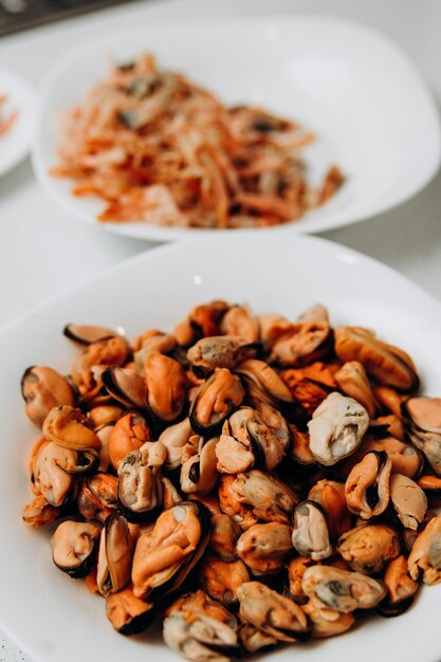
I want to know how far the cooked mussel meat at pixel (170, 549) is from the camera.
Maybe 386 mm.
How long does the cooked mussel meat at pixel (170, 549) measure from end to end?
39 mm or so.
